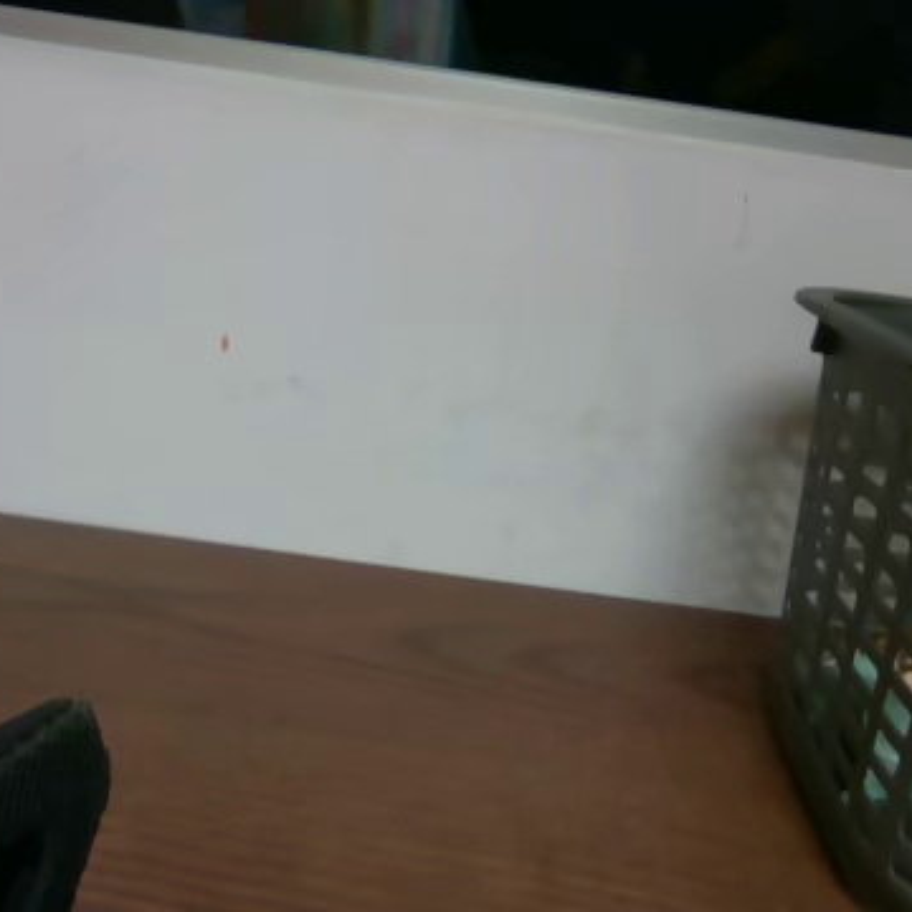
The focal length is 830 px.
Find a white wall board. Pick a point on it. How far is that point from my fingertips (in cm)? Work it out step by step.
Where the fingertips would meet: at (486, 747), depth ≈ 9.5 cm
White wall board: at (497, 404), depth ≈ 63.2 cm
Ahead = object depth - fingertip depth = 63.2 - 9.5 = 53.7 cm
Right of the fingertips ≈ 0.4 cm
Down from the fingertips ≈ -7.3 cm
Straight-line distance = √(ahead² + right² + down²) = √(53.7² + 0.4² + (-7.3)²) = 54.2 cm
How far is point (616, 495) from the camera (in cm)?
65.5
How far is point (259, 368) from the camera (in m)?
0.63
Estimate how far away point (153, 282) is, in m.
0.61
